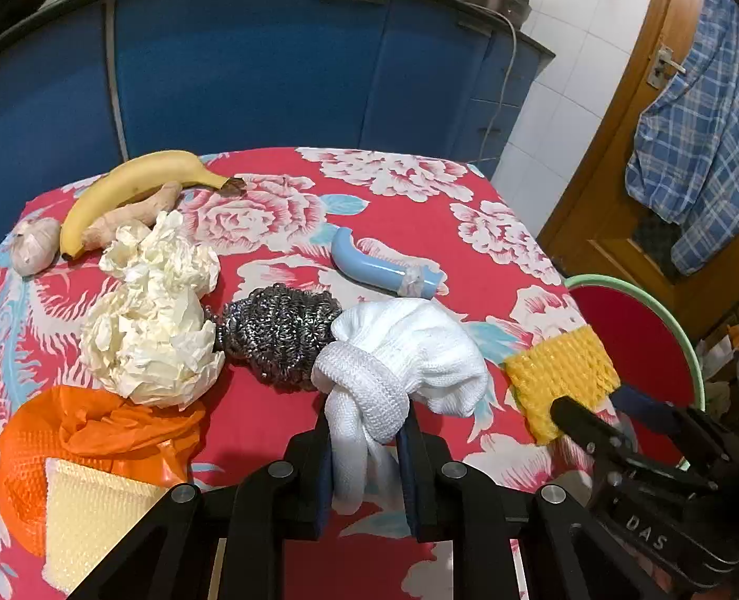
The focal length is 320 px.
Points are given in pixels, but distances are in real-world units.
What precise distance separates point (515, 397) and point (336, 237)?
144mm

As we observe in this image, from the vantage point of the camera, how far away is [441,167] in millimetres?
333

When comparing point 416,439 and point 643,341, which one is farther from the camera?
point 643,341

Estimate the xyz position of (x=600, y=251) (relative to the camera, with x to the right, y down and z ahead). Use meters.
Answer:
(0.869, -0.201, 0.989)

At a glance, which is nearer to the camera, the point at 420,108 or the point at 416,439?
the point at 416,439

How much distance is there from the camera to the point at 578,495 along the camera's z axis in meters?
0.128

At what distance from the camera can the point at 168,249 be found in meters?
0.139

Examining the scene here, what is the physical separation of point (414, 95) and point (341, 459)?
767mm

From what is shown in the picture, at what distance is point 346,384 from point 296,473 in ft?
0.103

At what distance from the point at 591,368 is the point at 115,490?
0.827 ft

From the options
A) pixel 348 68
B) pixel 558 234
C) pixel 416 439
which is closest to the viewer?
pixel 416 439

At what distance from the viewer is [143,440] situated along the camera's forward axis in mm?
92

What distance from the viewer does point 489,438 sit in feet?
0.479

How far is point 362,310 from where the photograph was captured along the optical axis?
114 millimetres

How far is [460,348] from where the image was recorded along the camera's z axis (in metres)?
0.105

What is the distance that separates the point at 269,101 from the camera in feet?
1.469

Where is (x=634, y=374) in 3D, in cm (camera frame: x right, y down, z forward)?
(35.4, 9.2, 31.6)

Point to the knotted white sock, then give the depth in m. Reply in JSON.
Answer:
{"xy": [404, 364], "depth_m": 0.100}
